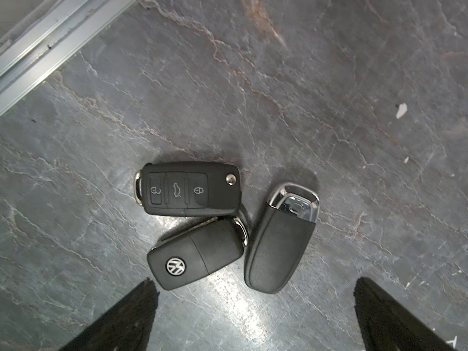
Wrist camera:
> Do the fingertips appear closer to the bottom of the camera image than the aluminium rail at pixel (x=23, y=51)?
yes
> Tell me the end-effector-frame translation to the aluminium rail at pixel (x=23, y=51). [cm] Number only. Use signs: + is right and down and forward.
-14.3, -9.5, 8.3
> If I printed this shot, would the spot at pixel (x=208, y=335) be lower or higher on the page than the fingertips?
lower
